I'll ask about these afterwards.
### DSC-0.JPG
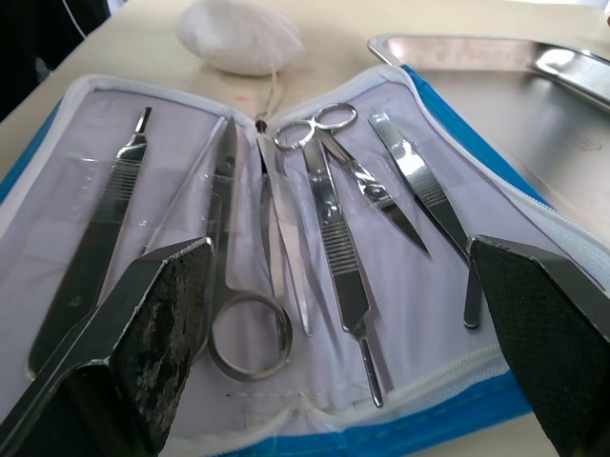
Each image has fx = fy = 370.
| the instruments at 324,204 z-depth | 15.8 cm |
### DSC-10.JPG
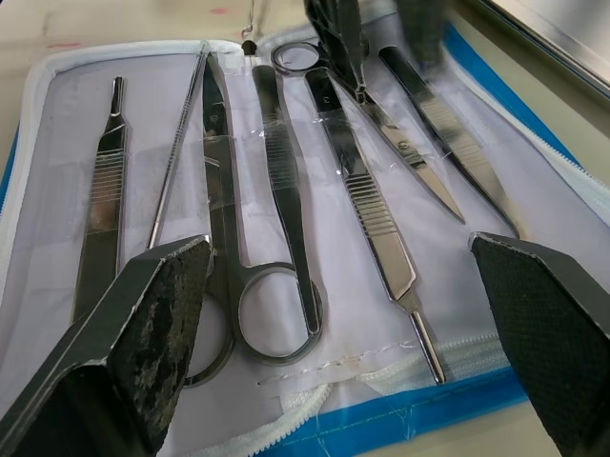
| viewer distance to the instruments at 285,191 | 11.7 cm |
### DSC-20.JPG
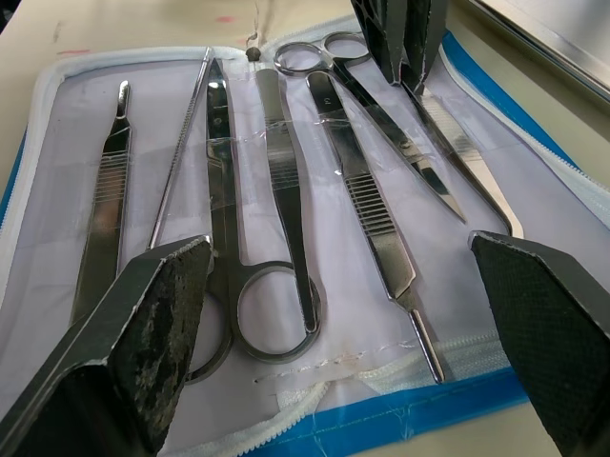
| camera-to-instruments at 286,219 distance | 11.2 cm |
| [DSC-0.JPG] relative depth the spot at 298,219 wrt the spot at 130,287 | 8.5 cm |
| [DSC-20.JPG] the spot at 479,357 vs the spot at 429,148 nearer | The spot at 479,357 |
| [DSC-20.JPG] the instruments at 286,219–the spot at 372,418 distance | 5.8 cm |
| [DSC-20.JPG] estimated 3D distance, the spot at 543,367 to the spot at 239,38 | 17.6 cm |
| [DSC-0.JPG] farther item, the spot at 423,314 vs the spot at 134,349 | The spot at 423,314 |
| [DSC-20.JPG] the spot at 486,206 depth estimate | 11.1 cm |
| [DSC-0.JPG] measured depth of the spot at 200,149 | 17.7 cm |
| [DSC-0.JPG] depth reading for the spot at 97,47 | 28.7 cm |
